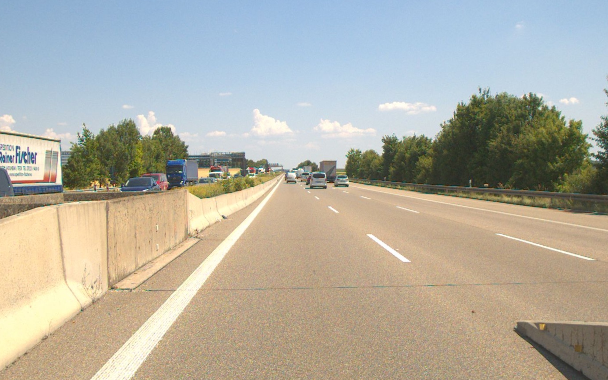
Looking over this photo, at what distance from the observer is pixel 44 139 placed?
41529mm

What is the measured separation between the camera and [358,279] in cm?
1085

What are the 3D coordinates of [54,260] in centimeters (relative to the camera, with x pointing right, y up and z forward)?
(-266, -72, 755)

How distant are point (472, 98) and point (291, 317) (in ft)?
201

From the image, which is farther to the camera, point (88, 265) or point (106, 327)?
point (88, 265)

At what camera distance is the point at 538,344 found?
6.65 metres

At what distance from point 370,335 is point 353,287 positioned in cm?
305

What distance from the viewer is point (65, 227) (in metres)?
7.97

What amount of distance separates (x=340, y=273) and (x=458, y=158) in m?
58.8

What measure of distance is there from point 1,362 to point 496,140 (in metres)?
54.1

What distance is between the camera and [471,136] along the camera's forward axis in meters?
66.0

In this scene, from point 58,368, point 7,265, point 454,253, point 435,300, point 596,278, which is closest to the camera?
point 58,368

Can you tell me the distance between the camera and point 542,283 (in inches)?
415

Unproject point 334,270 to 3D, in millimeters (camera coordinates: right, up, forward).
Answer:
(507, -1282, 11805)

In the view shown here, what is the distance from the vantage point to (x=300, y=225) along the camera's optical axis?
73.8ft

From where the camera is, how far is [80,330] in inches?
284

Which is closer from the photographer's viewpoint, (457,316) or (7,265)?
(7,265)

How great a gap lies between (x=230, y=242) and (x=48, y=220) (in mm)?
9153

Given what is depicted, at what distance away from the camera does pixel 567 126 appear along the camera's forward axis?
4969 centimetres

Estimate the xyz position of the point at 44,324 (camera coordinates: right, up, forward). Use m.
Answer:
(-2.43, -1.20, 6.65)

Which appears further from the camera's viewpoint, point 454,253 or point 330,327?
point 454,253

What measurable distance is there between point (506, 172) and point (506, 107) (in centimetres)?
819

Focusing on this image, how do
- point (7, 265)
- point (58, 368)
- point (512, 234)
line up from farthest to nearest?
point (512, 234) > point (7, 265) > point (58, 368)
